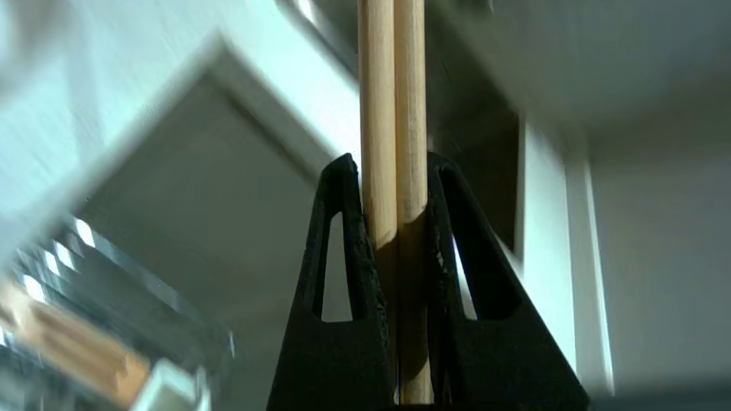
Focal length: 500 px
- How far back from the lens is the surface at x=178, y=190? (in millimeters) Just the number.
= 603
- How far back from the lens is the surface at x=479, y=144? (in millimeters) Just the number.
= 1025
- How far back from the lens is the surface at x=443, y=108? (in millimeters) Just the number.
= 1001
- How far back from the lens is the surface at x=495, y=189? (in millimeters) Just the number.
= 905
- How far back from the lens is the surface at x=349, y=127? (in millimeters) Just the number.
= 528
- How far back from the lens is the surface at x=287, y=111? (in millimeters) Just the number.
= 470
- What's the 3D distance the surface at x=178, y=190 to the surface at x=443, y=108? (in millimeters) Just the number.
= 582
